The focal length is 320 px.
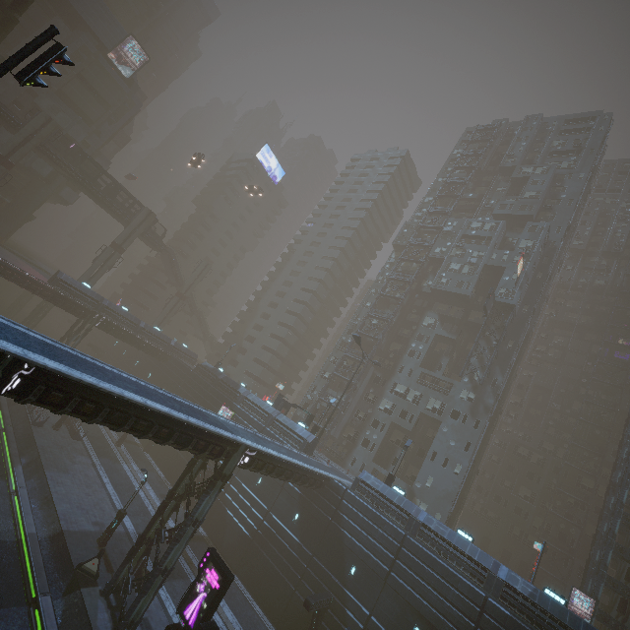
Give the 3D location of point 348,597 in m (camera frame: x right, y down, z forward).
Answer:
(2.65, 21.99, 24.56)

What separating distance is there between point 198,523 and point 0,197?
201ft

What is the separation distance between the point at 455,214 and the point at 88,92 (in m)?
69.8

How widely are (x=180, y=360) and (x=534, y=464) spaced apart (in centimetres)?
6156

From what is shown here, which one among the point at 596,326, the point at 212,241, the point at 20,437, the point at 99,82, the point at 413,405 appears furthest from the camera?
the point at 212,241

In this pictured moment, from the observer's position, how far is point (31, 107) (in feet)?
166

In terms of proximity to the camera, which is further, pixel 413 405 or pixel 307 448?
pixel 413 405

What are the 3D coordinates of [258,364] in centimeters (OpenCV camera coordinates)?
(-1117, 981, 6216)

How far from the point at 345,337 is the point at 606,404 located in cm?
4544

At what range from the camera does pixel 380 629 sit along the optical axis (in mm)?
22734

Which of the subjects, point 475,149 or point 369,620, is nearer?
point 369,620

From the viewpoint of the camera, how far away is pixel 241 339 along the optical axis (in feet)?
225

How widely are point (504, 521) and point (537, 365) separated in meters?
29.0

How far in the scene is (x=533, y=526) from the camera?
5034 cm

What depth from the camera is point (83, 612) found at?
17.9 metres

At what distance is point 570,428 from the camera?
179ft

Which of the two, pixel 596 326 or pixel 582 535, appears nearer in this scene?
pixel 582 535

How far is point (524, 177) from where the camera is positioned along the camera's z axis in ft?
181

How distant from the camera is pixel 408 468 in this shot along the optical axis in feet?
146

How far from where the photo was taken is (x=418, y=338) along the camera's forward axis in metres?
49.6

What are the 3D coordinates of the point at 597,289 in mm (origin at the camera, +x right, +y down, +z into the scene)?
(57692, -5135, 64438)

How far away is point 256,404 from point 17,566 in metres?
23.4

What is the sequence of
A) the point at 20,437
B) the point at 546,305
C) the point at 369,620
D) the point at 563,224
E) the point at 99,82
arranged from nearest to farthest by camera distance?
the point at 369,620, the point at 20,437, the point at 563,224, the point at 99,82, the point at 546,305
